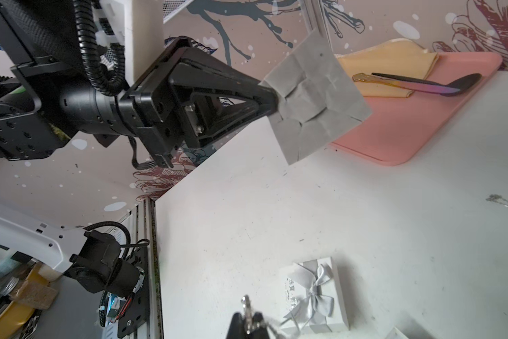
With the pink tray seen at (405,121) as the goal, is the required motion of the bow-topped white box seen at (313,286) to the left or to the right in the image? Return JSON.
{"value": "right"}

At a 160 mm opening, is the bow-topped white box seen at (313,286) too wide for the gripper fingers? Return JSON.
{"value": false}

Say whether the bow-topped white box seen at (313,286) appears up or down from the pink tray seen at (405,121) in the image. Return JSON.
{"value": "down"}

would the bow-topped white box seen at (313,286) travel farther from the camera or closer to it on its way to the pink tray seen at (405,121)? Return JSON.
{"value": "farther"}

